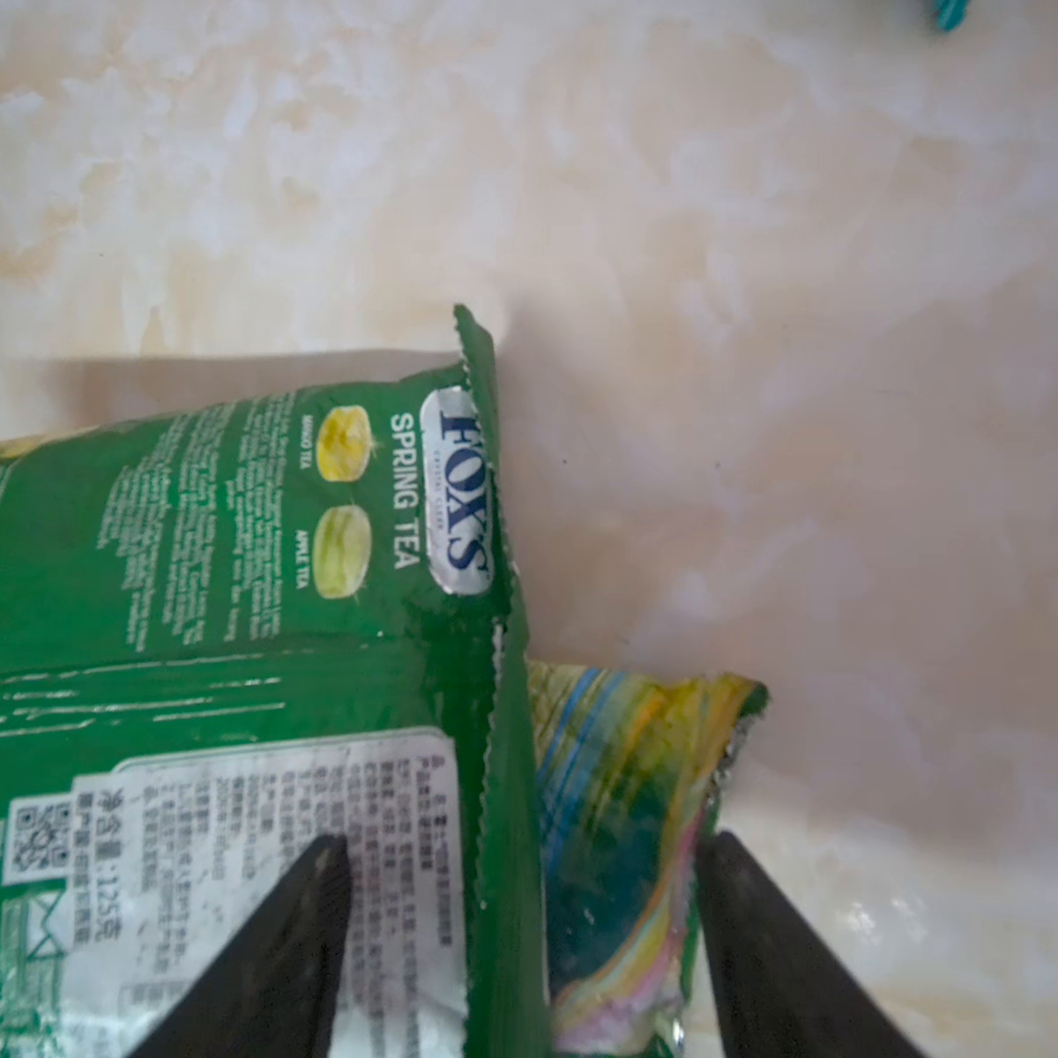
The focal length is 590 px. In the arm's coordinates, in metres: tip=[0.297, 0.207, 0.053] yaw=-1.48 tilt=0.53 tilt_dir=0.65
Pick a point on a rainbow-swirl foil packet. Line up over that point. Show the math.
Rainbow-swirl foil packet: pixel (622, 778)
Where the gripper would land: (512, 871)
Gap right in the image ≈ 0.015 m
Gap up in the image ≈ 0.007 m
Image right, in the arm's axes = (cos(yaw), sin(yaw)) = (cos(-1.48), sin(-1.48)) = (0.091, -0.996)
Image up, in the arm's axes = (-sin(yaw), cos(yaw)) = (0.996, 0.091)
Move = gap right * image right + gap up * image up = 0.015 * (0.091, -0.996) + 0.007 * (0.996, 0.091) = (0.008, -0.014) m
Target = tip + move = (0.297, 0.207) + (0.008, -0.014) = (0.305, 0.193) m
Length of the move = sqrt(0.008^2 + (-0.014)^2) = 0.016 m
Already lined up (within 0.02 m)? 0.016 < 0.02, so yes
